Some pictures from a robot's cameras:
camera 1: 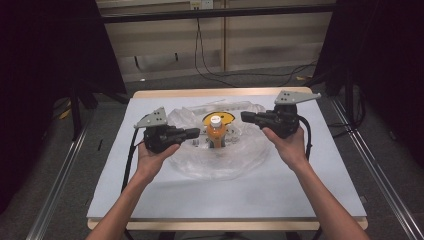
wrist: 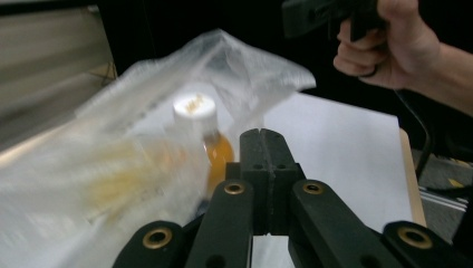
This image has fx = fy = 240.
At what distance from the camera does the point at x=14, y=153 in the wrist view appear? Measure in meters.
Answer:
0.35 m
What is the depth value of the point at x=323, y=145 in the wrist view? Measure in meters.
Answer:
0.41 m
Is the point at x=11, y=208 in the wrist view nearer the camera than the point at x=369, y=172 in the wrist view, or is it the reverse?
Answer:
the point at x=11, y=208 in the wrist view
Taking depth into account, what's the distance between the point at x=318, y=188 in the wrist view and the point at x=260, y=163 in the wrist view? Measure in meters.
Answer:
0.02 m
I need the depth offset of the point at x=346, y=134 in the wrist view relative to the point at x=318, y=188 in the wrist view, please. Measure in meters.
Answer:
0.37 m
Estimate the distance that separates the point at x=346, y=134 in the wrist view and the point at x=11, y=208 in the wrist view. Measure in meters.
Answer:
0.49 m
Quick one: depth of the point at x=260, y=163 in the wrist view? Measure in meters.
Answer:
0.09 m
